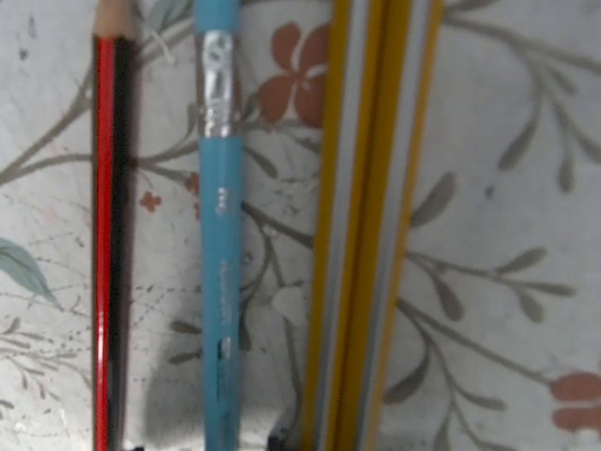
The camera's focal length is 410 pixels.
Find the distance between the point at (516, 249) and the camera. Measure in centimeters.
I'd say 7.7 cm.

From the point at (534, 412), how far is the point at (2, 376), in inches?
That's roughly 4.7 in.

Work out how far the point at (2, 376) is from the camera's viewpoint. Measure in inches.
Roughly 3.6 in.

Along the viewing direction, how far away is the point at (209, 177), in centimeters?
It's 7.0 cm away.

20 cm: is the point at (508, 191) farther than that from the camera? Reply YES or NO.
NO.

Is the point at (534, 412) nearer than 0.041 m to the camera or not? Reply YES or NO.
NO.

